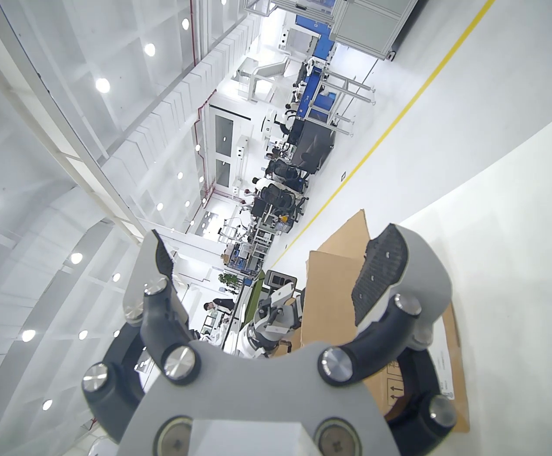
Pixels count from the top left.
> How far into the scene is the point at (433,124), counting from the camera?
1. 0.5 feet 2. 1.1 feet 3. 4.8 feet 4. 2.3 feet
3
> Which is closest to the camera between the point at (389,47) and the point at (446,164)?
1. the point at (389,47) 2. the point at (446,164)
2
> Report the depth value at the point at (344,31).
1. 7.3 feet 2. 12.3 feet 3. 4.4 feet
1
